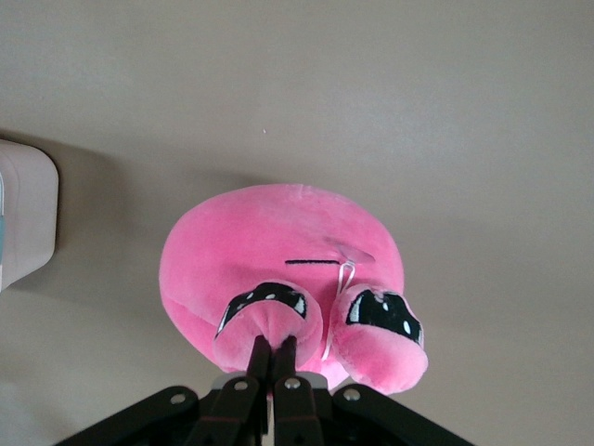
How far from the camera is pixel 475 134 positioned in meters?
0.50

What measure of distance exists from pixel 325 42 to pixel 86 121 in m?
0.37

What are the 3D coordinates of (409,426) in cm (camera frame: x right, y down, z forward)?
(2.9, 5.3, 9.4)

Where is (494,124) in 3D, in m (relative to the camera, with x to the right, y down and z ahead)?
(0.269, -0.139, 0.492)

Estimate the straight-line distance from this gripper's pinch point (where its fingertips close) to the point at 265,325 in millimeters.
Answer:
22

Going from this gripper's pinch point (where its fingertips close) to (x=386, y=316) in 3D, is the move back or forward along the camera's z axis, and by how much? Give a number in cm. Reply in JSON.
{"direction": "forward", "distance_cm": 4.4}

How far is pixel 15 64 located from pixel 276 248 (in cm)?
53.1

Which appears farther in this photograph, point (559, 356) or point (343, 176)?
point (559, 356)

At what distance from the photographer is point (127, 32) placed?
49.9 cm

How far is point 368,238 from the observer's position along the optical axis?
0.895 ft

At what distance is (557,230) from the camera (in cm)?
51.8

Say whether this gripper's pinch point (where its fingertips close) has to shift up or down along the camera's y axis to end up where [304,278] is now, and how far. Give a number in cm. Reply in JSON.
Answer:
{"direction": "up", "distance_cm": 2.2}

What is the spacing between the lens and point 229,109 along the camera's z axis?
513mm

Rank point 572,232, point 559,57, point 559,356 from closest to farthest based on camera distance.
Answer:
1. point 559,57
2. point 572,232
3. point 559,356

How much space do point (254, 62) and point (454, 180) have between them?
327 millimetres

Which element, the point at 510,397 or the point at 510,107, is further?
the point at 510,397

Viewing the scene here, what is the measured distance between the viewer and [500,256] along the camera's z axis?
533 mm

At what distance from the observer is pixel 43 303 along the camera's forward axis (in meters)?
0.60

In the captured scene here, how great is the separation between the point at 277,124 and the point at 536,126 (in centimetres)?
35.8

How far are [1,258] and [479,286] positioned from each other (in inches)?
25.82

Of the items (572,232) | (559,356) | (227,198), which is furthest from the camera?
(559,356)

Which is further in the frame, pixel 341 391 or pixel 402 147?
pixel 402 147

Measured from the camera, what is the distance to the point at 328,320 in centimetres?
22.8

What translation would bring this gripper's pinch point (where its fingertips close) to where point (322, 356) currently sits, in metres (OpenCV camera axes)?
(0.024, 0.017, 0.046)

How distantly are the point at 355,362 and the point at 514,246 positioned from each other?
1.439 feet

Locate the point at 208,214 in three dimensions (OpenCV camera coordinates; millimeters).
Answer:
(-79, -9, 313)

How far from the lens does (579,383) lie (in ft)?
1.86
